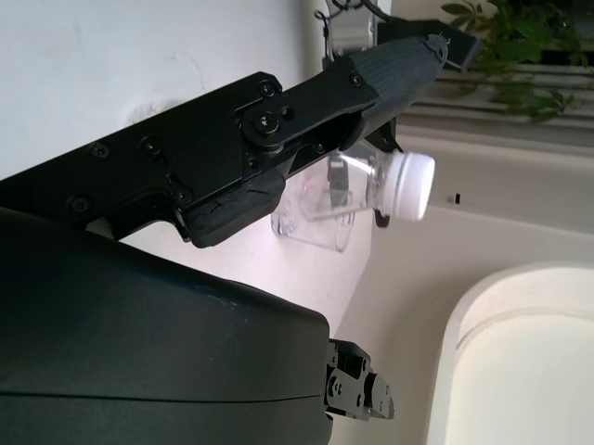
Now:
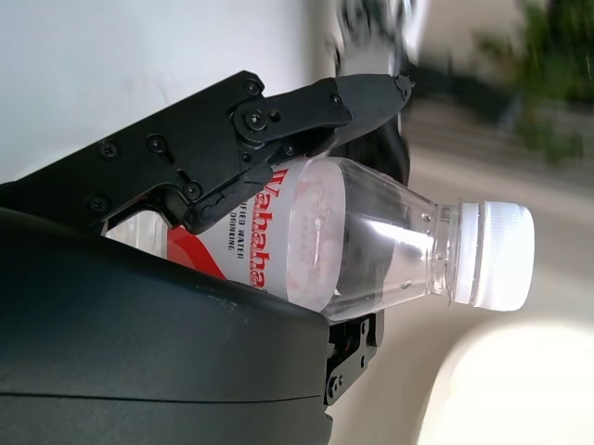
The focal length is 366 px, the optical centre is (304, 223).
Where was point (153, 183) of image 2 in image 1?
on the gripper
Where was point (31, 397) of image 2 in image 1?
on the gripper
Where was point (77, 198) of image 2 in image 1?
on the gripper
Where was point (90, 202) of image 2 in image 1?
on the gripper
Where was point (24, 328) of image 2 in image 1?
on the gripper
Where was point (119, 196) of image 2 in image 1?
on the gripper
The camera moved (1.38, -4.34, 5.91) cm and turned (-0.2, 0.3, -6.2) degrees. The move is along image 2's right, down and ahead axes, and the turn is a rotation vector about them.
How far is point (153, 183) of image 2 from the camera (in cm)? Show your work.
In image 1: it moves with the camera, so can't triangulate
Depth by eye: about 7.5 cm
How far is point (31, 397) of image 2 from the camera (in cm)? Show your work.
In image 1: it moves with the camera, so can't triangulate
Depth by eye: about 4.7 cm
